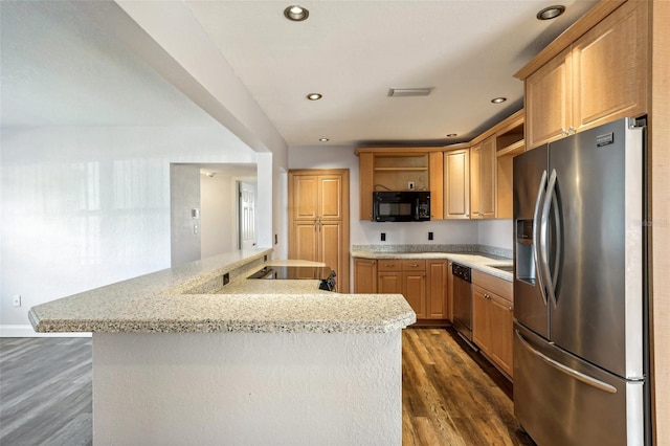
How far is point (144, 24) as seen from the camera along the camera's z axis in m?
1.24

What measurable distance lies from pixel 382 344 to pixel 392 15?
5.09 ft

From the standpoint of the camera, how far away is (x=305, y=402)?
1.09m

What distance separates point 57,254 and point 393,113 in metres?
4.00

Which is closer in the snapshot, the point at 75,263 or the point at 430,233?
the point at 75,263

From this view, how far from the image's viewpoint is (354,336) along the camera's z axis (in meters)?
1.09

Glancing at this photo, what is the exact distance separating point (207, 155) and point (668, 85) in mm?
3733

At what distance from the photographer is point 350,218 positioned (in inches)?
185

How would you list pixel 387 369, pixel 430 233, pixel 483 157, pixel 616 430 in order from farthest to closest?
pixel 430 233 → pixel 483 157 → pixel 616 430 → pixel 387 369

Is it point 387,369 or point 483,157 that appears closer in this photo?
point 387,369

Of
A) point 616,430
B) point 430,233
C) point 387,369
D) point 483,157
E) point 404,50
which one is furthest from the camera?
point 430,233

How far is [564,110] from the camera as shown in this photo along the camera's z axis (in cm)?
165

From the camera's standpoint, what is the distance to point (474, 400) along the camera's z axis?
236cm

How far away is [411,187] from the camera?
177 inches

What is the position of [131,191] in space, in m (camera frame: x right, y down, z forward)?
(-2.29, -0.36, 3.73)

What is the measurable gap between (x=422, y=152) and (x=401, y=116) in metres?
1.08

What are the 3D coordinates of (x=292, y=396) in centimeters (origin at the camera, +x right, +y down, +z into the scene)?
(-14, 57, 109)

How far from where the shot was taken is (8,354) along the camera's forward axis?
3.28 meters

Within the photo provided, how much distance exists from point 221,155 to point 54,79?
1.59 m

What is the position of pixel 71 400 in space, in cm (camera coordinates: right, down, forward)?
(-191, 129, 241)

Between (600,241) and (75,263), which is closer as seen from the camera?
(600,241)

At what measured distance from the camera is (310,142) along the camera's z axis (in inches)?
176

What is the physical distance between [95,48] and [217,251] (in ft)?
14.0
